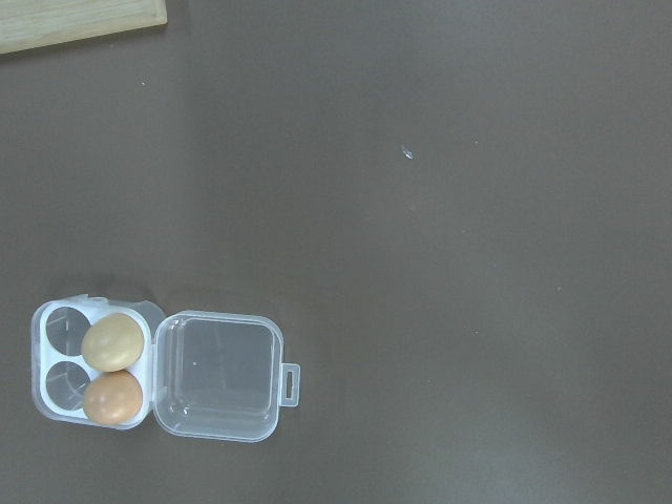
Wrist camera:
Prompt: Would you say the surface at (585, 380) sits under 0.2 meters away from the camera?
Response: No

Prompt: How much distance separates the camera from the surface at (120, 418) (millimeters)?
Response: 378 millimeters

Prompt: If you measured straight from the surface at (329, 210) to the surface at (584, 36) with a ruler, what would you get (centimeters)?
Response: 22.4 centimeters

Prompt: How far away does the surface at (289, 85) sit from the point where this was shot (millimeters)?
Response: 378 millimeters

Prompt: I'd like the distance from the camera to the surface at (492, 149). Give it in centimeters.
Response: 36.5 centimeters

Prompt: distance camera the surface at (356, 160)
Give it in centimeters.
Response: 37.9 centimeters

